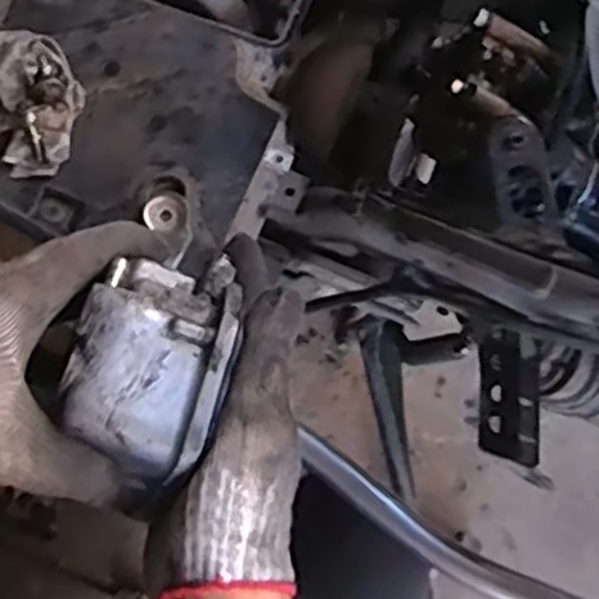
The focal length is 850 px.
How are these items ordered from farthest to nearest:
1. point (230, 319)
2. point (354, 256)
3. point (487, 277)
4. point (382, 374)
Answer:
1. point (382, 374)
2. point (354, 256)
3. point (487, 277)
4. point (230, 319)

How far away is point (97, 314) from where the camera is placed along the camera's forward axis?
1.159 feet

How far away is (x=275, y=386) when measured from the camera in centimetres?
34.9

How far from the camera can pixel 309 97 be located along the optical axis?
2.190 feet

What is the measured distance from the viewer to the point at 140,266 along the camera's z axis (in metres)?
0.381

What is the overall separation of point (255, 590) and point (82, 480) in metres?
0.079

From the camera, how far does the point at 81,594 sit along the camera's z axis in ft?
2.600

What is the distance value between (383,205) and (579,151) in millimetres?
126

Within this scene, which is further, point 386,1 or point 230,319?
point 386,1

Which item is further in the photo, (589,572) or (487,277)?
(589,572)

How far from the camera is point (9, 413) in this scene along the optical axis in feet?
1.092

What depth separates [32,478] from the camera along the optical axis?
1.104 feet

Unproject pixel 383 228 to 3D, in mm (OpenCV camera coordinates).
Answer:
(49, -44, 520)

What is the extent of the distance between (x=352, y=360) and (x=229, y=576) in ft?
1.867

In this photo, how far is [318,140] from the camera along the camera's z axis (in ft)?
2.196

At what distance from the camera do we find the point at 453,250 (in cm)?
48.2

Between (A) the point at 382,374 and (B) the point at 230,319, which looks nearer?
(B) the point at 230,319

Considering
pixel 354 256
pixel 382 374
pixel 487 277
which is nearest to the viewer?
pixel 487 277

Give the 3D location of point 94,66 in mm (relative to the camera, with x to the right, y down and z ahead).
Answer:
(-141, -160, 560)

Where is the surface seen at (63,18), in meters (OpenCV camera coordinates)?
(-0.167, -0.198, 0.569)

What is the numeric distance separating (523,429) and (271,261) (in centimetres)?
21.2

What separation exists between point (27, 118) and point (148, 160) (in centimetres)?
8.5
